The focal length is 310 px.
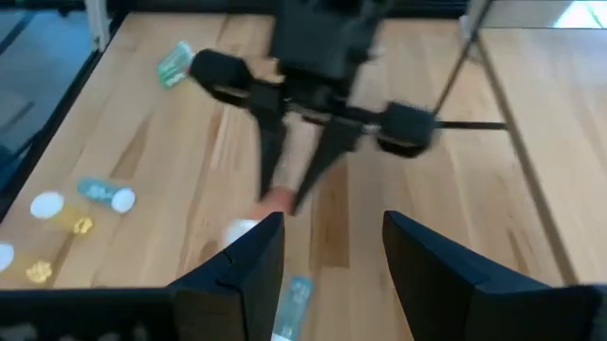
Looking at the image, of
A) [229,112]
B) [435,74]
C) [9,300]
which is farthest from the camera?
[435,74]

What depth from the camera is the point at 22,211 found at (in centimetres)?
36.1

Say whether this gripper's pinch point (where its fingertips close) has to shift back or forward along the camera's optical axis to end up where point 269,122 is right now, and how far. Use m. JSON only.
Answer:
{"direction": "forward", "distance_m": 0.123}

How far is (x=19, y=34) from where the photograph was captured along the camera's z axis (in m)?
0.535

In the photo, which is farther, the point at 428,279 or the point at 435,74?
the point at 435,74

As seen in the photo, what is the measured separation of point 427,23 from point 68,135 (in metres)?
0.598

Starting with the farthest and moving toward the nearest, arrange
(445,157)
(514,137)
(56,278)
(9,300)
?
(445,157)
(56,278)
(514,137)
(9,300)

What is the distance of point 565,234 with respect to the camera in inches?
7.54

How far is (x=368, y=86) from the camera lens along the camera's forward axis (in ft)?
1.529

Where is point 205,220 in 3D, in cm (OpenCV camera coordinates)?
(-12.1, 5.7, 35.5)

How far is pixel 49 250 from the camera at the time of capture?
33.7cm

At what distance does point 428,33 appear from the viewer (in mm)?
531

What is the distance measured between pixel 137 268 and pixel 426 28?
0.569 metres

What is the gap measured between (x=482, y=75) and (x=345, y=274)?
1.245ft

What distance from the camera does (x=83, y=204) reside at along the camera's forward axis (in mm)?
366

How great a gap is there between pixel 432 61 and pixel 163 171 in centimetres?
43.6

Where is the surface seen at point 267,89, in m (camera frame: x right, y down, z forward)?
(-0.031, -0.060, 0.226)

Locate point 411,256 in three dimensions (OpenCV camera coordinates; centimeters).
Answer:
(2.8, 2.3, 8.4)

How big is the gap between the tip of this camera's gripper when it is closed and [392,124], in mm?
132

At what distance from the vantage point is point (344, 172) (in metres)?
0.387

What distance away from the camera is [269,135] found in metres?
0.236

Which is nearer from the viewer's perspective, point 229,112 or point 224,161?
point 224,161

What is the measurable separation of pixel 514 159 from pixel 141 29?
629 millimetres

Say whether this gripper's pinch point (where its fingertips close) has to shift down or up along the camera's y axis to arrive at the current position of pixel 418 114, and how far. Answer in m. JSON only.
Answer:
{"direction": "up", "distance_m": 0.059}

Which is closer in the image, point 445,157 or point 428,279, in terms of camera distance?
point 428,279

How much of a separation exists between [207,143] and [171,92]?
12.0 cm

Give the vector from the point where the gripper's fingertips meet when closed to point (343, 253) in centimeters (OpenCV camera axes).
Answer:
(2.6, 7.1, 22.5)
